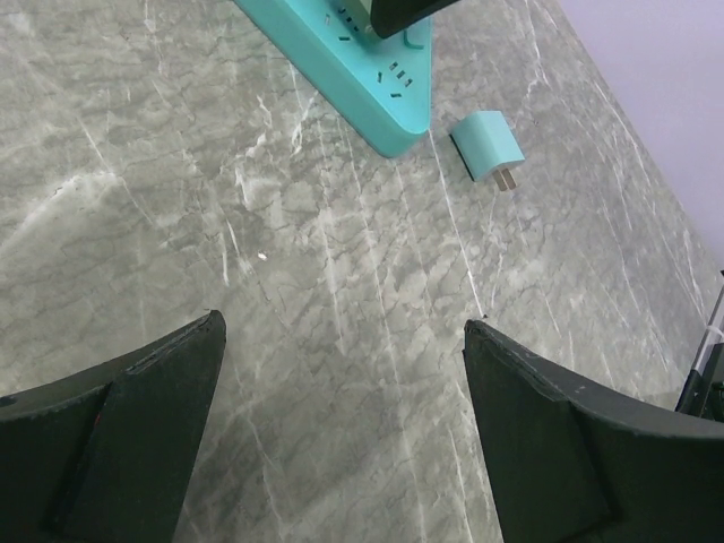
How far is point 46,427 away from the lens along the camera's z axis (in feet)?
0.22

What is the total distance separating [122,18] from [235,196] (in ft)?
0.33

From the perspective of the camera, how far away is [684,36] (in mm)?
536

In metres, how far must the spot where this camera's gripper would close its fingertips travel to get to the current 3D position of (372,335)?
0.08

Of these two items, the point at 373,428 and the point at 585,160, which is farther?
the point at 585,160

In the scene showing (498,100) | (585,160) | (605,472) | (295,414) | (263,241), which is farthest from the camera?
(585,160)

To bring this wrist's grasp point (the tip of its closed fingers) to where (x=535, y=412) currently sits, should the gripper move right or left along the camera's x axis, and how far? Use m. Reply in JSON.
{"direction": "right", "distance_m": 0.041}

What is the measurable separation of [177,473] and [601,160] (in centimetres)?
50.9

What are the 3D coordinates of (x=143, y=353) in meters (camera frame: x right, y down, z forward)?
(-0.053, 0.019, 0.107)

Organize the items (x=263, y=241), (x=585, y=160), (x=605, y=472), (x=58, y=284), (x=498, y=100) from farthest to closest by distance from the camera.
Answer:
(x=585, y=160) → (x=498, y=100) → (x=263, y=241) → (x=58, y=284) → (x=605, y=472)

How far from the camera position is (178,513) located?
4.51 inches

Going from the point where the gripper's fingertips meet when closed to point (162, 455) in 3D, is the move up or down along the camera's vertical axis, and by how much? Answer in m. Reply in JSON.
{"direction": "down", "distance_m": 0.025}

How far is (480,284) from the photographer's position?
0.29 m

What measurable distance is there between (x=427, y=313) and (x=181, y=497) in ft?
0.53

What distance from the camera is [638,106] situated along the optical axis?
0.59m

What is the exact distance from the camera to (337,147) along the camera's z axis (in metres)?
0.26

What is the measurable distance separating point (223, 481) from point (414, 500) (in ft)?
0.30

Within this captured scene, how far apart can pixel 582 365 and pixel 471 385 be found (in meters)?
0.22

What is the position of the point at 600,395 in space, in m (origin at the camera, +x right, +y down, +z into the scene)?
(0.046, 0.023, 0.085)

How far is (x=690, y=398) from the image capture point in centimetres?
39.2

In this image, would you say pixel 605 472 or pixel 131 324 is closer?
pixel 605 472

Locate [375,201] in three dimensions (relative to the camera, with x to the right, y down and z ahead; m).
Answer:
(0.008, -0.042, 0.260)

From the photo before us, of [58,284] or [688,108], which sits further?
[688,108]

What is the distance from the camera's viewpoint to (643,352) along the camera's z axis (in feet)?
1.24

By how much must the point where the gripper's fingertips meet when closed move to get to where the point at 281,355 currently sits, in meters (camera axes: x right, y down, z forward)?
(-0.029, 0.018, 0.044)

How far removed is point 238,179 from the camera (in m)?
0.21

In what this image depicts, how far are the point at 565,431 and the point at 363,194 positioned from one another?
7.79 inches
